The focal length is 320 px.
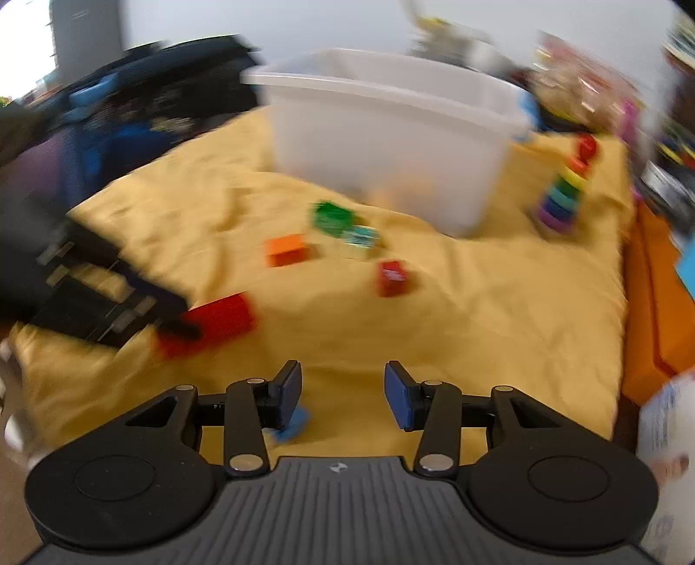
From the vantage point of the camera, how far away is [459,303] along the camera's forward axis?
234 mm

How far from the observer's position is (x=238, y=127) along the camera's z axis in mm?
438

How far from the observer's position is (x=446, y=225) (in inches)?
11.43

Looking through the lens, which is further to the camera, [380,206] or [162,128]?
[162,128]

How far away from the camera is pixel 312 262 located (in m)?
0.264

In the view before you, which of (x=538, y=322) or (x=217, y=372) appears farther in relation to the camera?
(x=538, y=322)

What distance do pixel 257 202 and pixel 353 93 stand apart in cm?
14.6

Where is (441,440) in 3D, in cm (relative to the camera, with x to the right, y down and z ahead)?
(2.2, 3.3, 6.6)

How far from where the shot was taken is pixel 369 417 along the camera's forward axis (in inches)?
6.99

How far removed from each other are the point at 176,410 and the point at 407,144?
0.249 meters

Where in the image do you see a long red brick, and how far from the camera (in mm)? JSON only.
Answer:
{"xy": [216, 321], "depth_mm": 202}

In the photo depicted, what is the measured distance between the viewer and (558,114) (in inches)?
15.80

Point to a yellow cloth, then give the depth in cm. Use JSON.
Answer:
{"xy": [478, 330], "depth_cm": 21.9}

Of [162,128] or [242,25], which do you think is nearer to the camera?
[162,128]

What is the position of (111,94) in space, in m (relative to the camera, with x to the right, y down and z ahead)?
(-0.397, -0.336, 0.363)

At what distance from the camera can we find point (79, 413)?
152 mm

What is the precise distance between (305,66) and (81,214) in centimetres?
33.2

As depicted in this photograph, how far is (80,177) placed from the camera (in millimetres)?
369

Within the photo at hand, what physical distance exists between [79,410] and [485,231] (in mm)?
383
